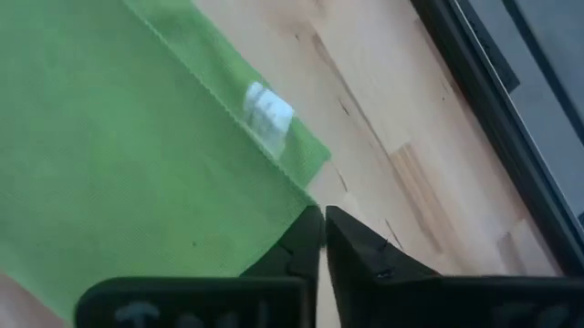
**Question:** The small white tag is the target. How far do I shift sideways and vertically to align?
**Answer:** Left: 3.0 centimeters / up: 1.3 centimeters.

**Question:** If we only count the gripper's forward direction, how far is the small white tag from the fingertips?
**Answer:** 11.7 centimeters.

